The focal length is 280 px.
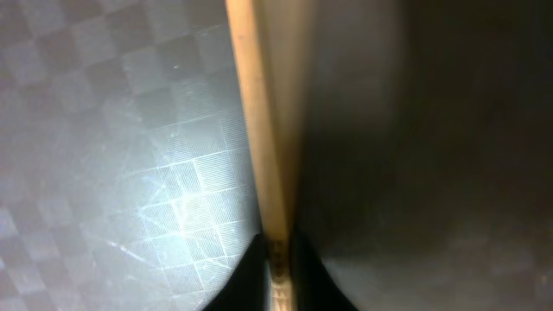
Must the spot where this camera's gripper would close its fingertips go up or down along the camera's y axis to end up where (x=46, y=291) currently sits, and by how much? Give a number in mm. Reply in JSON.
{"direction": "down", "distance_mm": 21}

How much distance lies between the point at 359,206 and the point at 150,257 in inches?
3.09

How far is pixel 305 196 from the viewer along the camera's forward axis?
9.4 centimetres

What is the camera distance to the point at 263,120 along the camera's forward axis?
8.5cm

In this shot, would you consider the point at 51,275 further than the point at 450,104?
Yes

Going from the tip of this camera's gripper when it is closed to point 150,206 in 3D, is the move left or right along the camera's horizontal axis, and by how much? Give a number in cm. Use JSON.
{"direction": "left", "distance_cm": 4.4}

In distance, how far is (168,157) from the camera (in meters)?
0.10

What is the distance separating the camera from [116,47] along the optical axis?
87 mm

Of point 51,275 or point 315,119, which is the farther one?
point 51,275

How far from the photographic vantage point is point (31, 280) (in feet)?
0.37

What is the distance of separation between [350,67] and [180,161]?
0.06 metres

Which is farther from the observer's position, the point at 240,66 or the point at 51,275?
the point at 51,275

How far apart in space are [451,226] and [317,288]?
59 mm

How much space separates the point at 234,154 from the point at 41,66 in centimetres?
6.9

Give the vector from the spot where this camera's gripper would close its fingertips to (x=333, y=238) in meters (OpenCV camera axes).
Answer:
(0.021, -0.006, 0.002)

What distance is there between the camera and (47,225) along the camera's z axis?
0.345ft

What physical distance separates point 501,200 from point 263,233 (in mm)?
78

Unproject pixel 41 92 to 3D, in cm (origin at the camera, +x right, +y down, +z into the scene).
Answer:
(-7.8, -2.1, 9.3)

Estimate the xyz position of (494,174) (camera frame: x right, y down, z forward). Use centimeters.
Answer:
(7.0, 0.7, 8.8)

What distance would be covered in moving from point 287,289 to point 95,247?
0.07 m

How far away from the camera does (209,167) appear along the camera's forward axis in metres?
0.10

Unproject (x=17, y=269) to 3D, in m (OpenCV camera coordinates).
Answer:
(-0.102, 0.046, 0.111)

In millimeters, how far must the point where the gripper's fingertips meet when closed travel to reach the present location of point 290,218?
15

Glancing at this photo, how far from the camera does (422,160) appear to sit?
0.09 metres

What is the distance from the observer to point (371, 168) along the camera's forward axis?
0.297 ft
